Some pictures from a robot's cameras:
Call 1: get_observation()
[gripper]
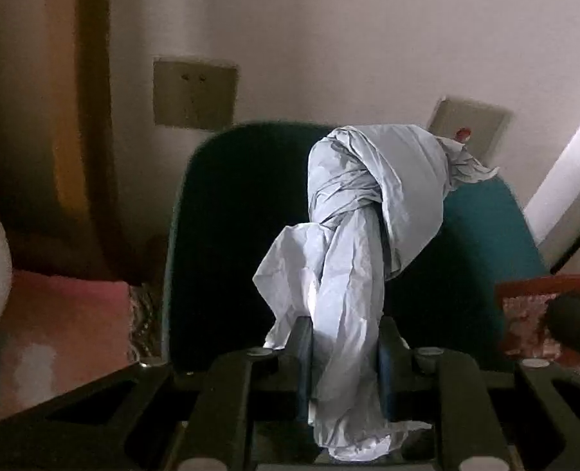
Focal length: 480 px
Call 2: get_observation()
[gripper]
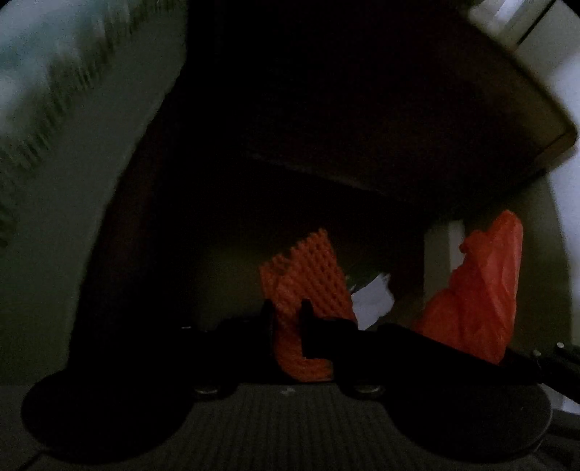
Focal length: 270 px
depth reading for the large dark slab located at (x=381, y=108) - 293 millimetres
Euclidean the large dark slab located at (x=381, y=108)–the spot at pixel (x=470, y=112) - 118 millimetres
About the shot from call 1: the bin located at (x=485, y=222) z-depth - 327 millimetres
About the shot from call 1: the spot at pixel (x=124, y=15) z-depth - 373 millimetres
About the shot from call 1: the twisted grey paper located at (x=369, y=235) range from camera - 140 millimetres
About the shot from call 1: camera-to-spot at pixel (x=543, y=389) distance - 76 millimetres
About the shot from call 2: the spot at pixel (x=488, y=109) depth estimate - 233 millimetres
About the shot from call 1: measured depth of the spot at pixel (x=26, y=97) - 333 millimetres
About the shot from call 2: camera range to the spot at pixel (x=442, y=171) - 376 millimetres
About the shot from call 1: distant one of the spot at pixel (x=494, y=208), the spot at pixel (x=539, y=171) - the spot at pixel (x=539, y=171)
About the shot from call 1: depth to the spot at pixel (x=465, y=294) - 351 millimetres
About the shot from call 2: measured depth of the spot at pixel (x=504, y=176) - 335 millimetres
